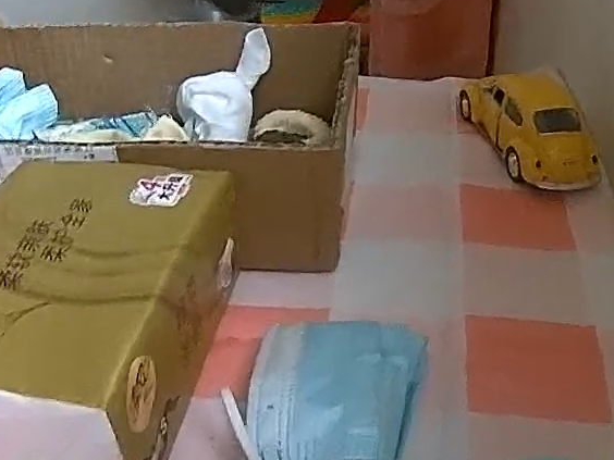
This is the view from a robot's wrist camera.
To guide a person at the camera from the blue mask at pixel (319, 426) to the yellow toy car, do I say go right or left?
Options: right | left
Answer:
right
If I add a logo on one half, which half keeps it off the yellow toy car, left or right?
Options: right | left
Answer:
left
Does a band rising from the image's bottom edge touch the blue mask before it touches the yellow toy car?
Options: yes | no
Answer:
yes
